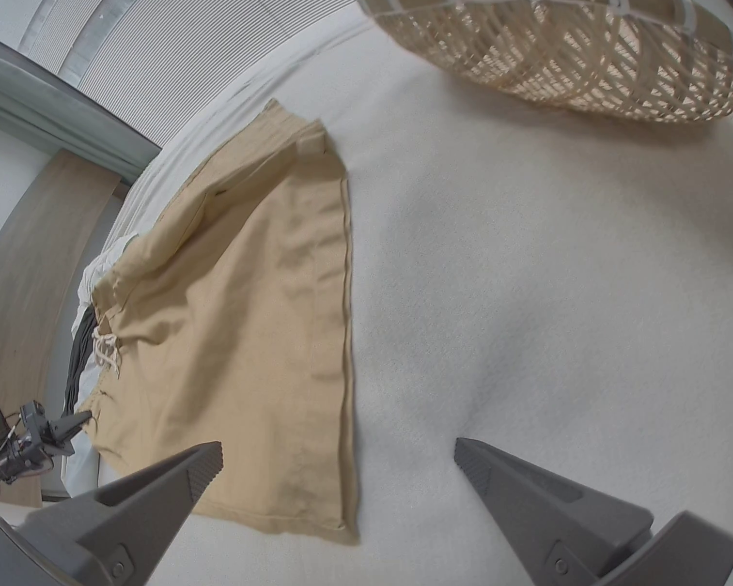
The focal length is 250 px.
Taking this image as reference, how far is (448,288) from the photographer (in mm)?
103

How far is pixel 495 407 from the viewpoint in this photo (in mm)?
80

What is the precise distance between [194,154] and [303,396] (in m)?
0.54

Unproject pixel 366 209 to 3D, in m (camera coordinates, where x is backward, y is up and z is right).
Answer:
(-0.140, 0.047, 0.001)

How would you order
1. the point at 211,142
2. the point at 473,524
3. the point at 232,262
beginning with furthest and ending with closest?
the point at 211,142 > the point at 232,262 > the point at 473,524

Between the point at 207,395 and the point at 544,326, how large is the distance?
190 millimetres

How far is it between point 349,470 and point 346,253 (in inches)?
4.19

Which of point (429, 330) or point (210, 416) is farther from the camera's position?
point (210, 416)

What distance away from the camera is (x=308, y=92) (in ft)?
0.86

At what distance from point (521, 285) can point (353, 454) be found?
0.318 feet

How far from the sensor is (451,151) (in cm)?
12.5

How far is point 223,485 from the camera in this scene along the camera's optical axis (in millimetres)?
113

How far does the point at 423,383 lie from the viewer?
0.310 ft

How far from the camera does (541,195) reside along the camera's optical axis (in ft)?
0.31

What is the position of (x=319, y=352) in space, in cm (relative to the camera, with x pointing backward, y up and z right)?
(-12.1, -3.0, -2.4)

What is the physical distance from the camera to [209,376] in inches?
5.52

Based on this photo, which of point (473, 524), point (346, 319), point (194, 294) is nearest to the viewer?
point (473, 524)

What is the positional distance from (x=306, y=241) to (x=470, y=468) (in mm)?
139

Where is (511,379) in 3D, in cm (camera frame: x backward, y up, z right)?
(-8.1, -3.0, 5.3)

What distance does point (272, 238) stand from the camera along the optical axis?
159 millimetres

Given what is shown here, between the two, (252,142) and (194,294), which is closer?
(194,294)

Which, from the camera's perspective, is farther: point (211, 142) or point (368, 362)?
point (211, 142)
